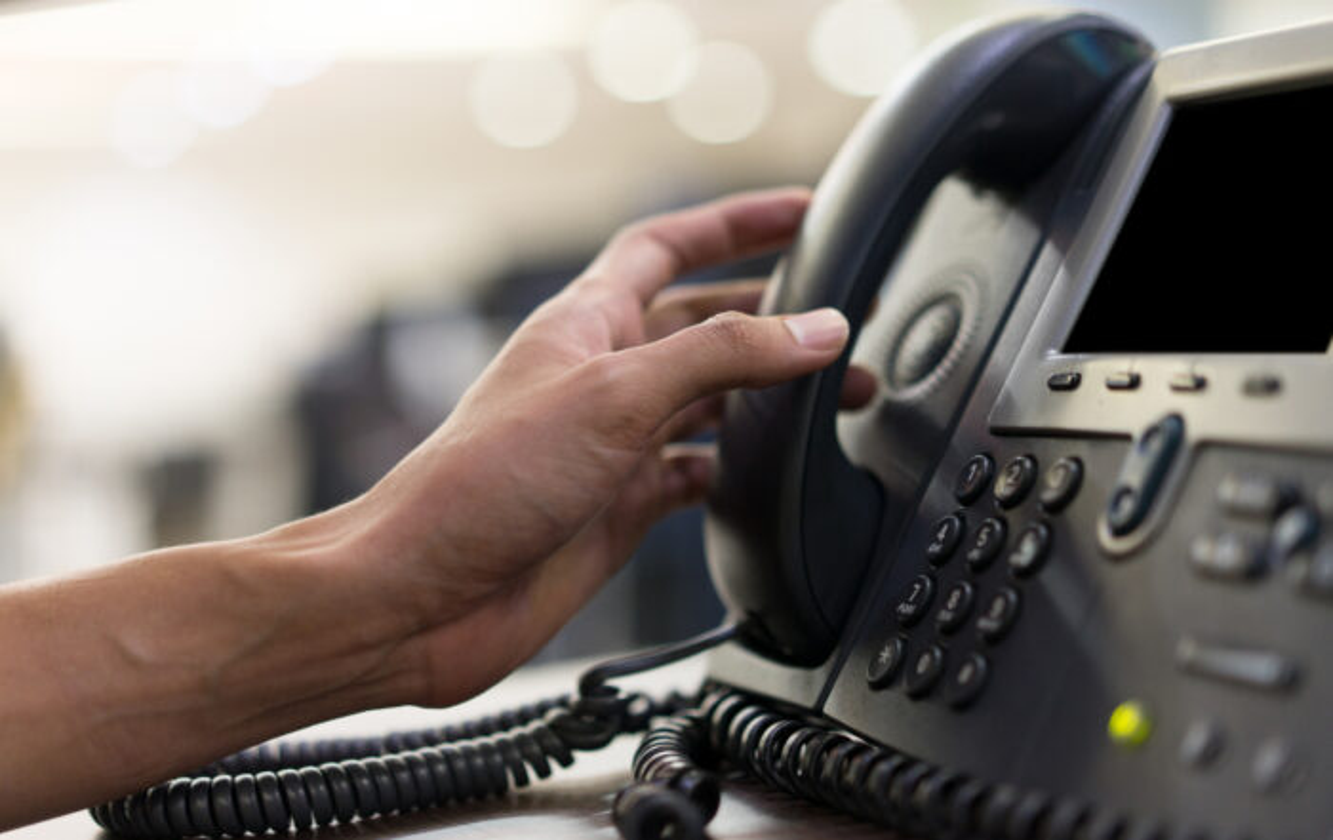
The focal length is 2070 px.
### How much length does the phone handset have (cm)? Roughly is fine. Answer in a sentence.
From one end to the other, the phone handset is roughly 20cm.

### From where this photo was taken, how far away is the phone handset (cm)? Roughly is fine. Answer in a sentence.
In camera coordinates, the phone handset has a depth of 59cm.

